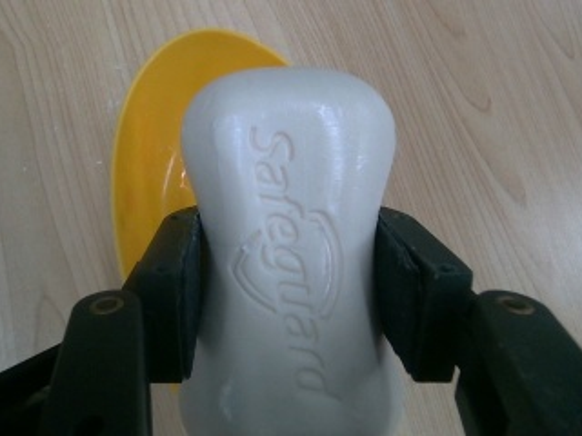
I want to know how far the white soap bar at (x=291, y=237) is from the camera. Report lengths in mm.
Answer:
69 mm
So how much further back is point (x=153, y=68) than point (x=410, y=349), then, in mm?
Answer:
88 mm
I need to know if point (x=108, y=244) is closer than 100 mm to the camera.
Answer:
No
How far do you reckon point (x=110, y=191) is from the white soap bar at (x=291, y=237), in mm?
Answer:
119 mm
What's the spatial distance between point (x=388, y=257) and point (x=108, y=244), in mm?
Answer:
121 mm
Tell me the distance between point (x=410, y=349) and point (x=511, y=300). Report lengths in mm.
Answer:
19 mm
